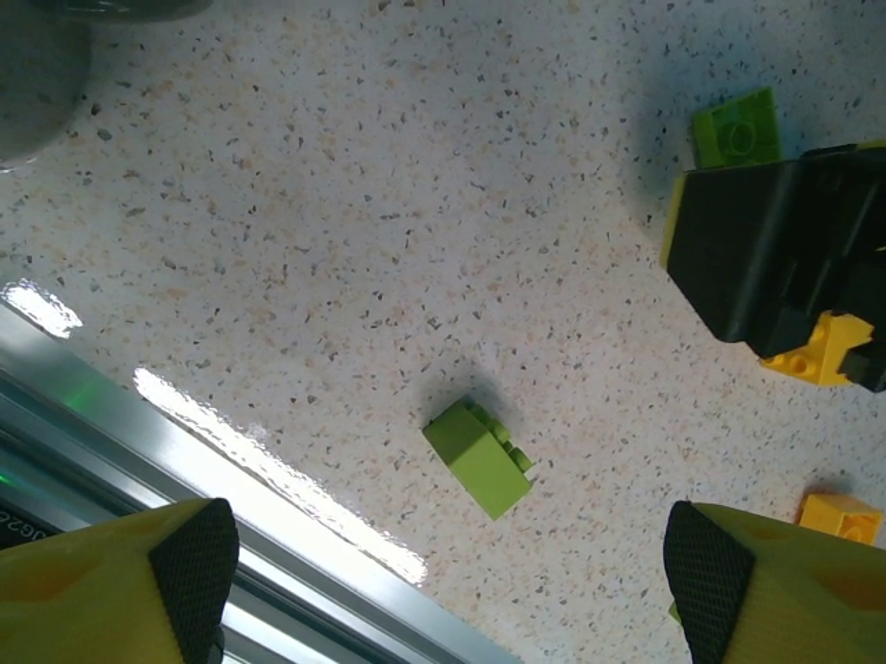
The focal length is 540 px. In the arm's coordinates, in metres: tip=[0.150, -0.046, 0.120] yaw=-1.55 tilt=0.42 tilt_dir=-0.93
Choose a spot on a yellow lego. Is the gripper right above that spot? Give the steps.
Yellow lego: pixel (845, 518)
Going straight down, the gripper lands at: (345, 357)
Gap right in the picture: about 0.254 m
Gap up in the picture: about -0.106 m
Picture right, in the arm's axes = (cos(yaw), sin(yaw)) = (cos(-1.55), sin(-1.55)) = (0.021, -1.000)
Picture up, in the arm's axes = (-sin(yaw), cos(yaw)) = (1.000, 0.021)
Move = gap right * picture right + gap up * picture up = 0.254 * (0.021, -1.000) + (-0.106) * (1.000, 0.021) = (-0.101, -0.256) m
New position = tip + move = (0.150, -0.046) + (-0.101, -0.256) = (0.049, -0.302) m
Distance to move = sqrt((-0.101)^2 + (-0.256)^2) = 0.275 m
Lined up (within 0.02 m)? 0.275 >= 0.02, so no
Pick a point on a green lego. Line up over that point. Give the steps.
Green lego: pixel (468, 439)
Going straight down, the gripper lands at: (345, 357)
Gap right in the picture: about 0.038 m
Gap up in the picture: about -0.026 m
Picture right, in the arm's axes = (cos(yaw), sin(yaw)) = (cos(-1.55), sin(-1.55)) = (0.021, -1.000)
Picture up, in the arm's axes = (-sin(yaw), cos(yaw)) = (1.000, 0.021)
Move = gap right * picture right + gap up * picture up = 0.038 * (0.021, -1.000) + (-0.026) * (1.000, 0.021) = (-0.025, -0.039) m
New position = tip + move = (0.150, -0.046) + (-0.025, -0.039) = (0.125, -0.085) m
Distance to move = sqrt((-0.025)^2 + (-0.039)^2) = 0.046 m
Already lined up (within 0.02 m)? 0.046 >= 0.02, so no
